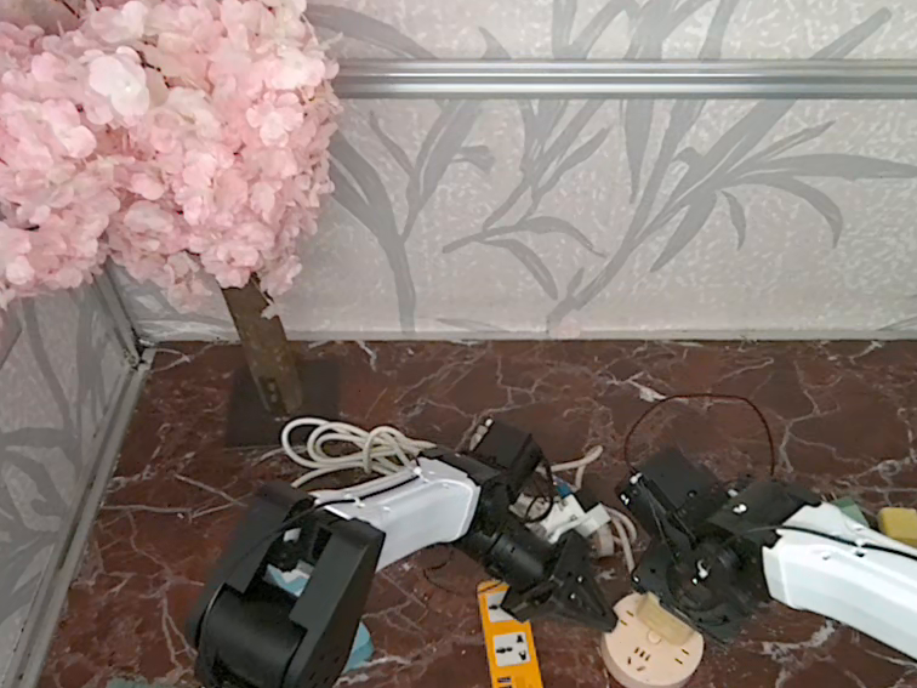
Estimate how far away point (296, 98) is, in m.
0.699
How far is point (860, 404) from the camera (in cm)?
116.8
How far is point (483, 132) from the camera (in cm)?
104.0
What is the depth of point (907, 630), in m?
0.534
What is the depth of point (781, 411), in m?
1.154
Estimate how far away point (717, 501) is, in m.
0.702
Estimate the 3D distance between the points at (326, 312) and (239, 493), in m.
0.299
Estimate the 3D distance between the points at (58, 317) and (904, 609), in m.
1.011
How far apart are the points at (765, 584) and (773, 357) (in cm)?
65.1
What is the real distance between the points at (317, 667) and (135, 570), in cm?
53.4
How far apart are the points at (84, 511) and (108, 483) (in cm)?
4.9
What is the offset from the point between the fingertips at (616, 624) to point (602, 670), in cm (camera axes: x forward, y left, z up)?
3.3, 1.1, -5.5
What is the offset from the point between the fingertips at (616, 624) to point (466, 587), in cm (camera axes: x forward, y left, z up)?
9.8, 15.6, 1.7
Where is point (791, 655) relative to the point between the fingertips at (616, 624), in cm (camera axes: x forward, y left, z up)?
5.4, -19.1, -4.6
